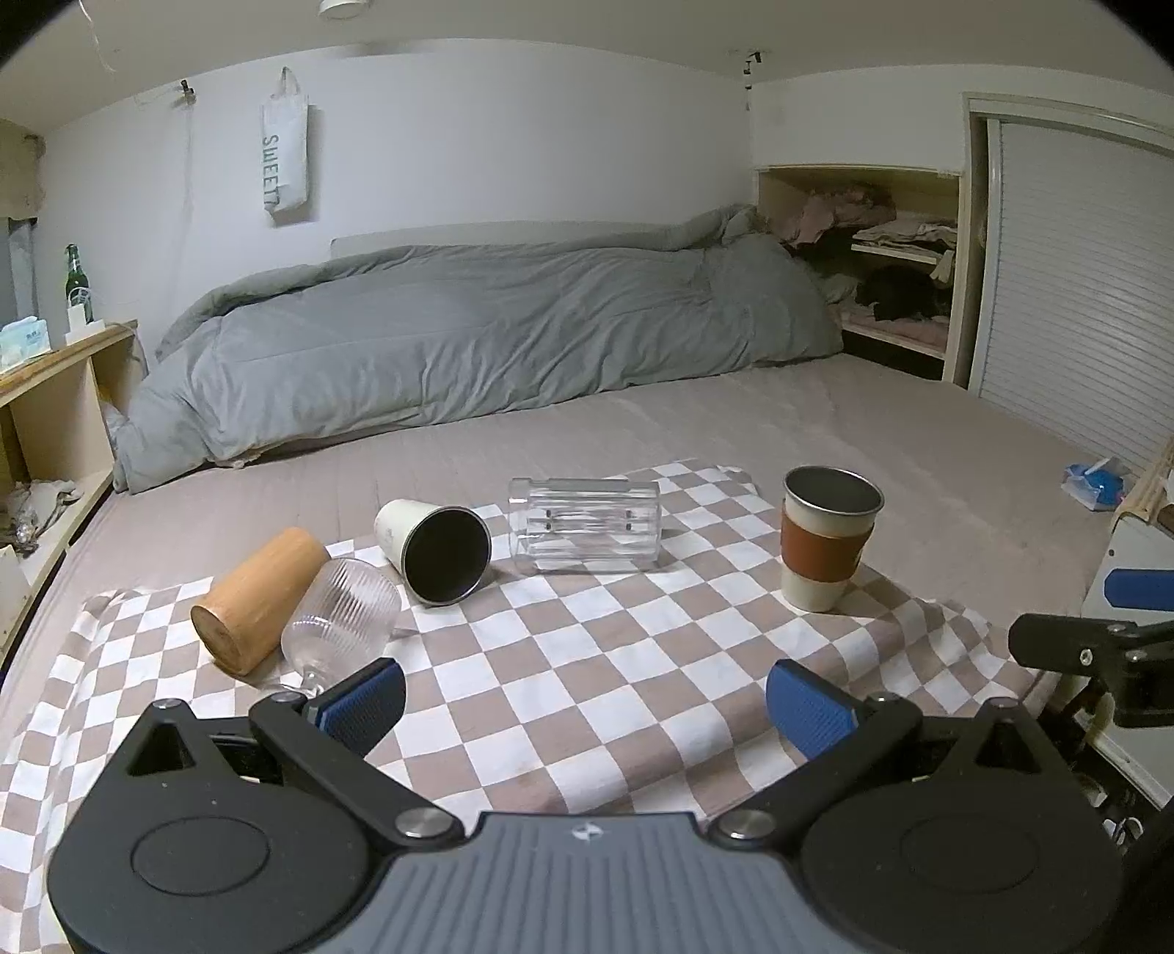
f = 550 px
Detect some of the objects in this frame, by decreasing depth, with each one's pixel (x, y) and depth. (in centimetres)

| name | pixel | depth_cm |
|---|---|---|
| folded clothing | [902, 230] | 126.2 |
| gray blanket | [408, 336] | 104.6 |
| white tote bag | [285, 172] | 93.4 |
| clear ribbed glass | [557, 525] | 47.2 |
| white cup | [442, 553] | 44.9 |
| cup with brown sleeve | [829, 514] | 37.7 |
| checkered cloth | [628, 692] | 36.9 |
| wooden cup | [243, 618] | 34.8 |
| clear ribbed glass | [346, 617] | 34.6 |

